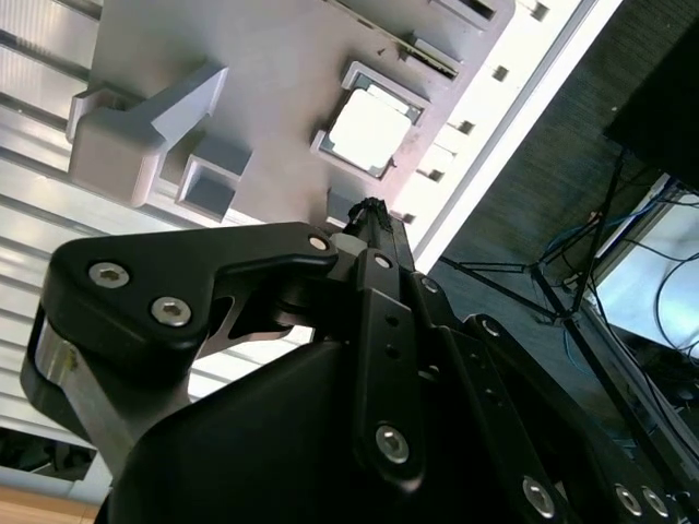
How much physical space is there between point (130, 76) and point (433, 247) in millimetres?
248

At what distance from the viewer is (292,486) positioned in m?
0.061

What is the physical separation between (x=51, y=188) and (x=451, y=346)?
338mm

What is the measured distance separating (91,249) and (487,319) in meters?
0.100

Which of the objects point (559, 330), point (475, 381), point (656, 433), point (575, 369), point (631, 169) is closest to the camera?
point (475, 381)

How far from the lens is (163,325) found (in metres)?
0.072

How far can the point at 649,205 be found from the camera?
100.2 cm

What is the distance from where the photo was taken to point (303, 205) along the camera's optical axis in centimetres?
32.6

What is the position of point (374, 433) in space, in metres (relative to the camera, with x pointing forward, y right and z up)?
(0.066, 0.004, -0.027)

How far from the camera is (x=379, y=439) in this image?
0.216 ft

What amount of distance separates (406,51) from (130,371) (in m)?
0.240

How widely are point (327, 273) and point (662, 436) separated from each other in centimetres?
113.9

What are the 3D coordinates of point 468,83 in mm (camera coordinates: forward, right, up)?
(279, 78, 113)

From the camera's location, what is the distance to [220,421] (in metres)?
0.064

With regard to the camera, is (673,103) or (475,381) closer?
(475,381)

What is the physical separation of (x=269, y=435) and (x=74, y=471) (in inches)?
76.02

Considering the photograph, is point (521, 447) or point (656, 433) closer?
point (521, 447)

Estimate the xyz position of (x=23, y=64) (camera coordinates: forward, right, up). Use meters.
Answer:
(0.274, -0.208, 0.124)

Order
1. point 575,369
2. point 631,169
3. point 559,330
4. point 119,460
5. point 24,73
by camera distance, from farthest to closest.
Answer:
point 575,369
point 559,330
point 631,169
point 24,73
point 119,460

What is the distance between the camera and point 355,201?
12.73 inches

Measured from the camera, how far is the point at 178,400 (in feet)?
0.245

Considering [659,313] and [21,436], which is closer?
[659,313]

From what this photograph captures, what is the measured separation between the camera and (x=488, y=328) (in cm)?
12.0
